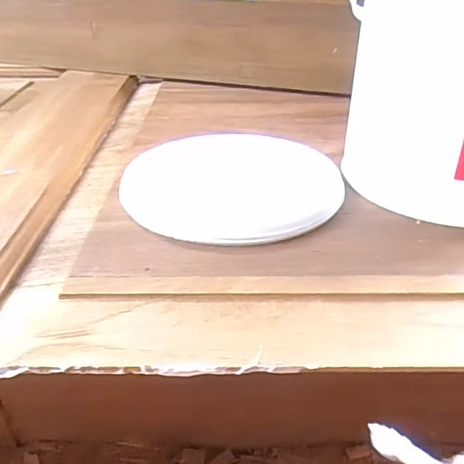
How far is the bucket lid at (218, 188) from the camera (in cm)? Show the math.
Endpoints: (118, 188), (345, 188)
Real size ≈ 18.1 cm
Size in pixels = 345 - 118 = 227 px
Focal length ≈ 480 px
Depth = focal length · real size / size in pixels = 480 · 18.1 / 227 = 38.3 cm
